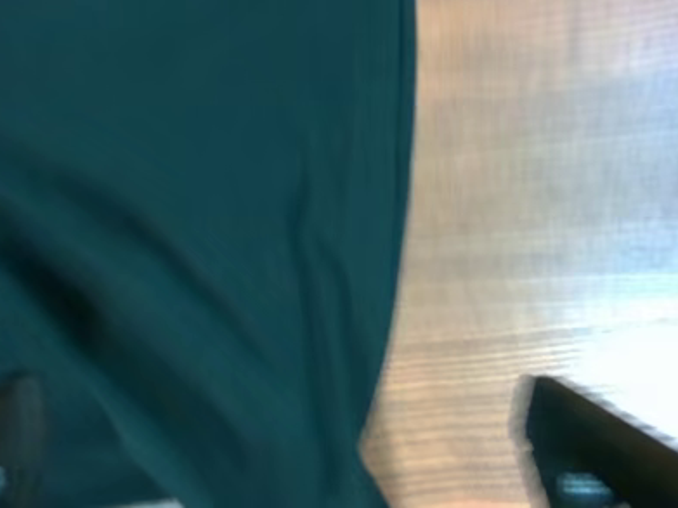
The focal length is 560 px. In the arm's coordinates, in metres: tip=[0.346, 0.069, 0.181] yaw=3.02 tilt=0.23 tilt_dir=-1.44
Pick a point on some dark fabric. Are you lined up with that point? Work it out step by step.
Dark fabric: pixel (78, 103)
Spot straight below the gripper: (315, 186)
Offset right in the picture: about -0.121 m
Offset up in the picture: about 0.041 m
Picture right, in the arm's axes = (cos(yaw), sin(yaw)) = (cos(3.02), sin(3.02)) = (-0.993, 0.121)
Picture up, in the arm's axes = (-sin(yaw), cos(yaw)) = (-0.121, -0.993)
Move = offset right * picture right + offset up * picture up = -0.121 * (-0.993, 0.121) + 0.041 * (-0.121, -0.993) = (0.115, -0.055) m
Target = tip + move = (0.346, 0.069) + (0.115, -0.055) = (0.461, 0.014) m
Distance to move = sqrt(0.115^2 + (-0.055)^2) = 0.127 m
Lined up (within 0.02 m)? 0.127 >= 0.02, so no
